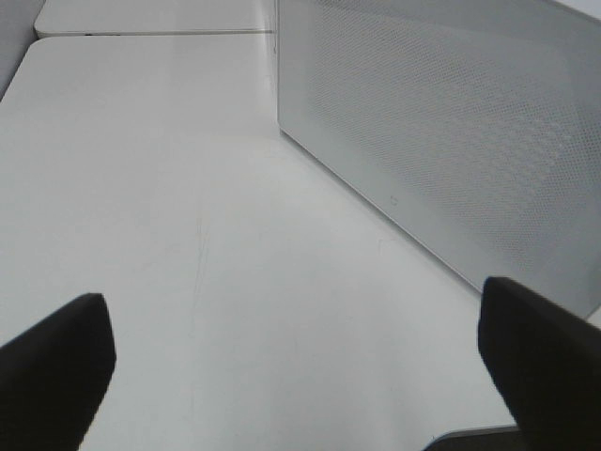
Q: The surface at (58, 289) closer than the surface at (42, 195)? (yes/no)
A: yes
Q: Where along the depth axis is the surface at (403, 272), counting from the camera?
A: 16.8 in
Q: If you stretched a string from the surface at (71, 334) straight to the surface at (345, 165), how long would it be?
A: 15.7 in
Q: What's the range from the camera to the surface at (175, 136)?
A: 21.3 in
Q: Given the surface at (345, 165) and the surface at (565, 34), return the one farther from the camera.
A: the surface at (345, 165)
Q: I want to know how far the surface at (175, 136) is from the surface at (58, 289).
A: 8.5 in
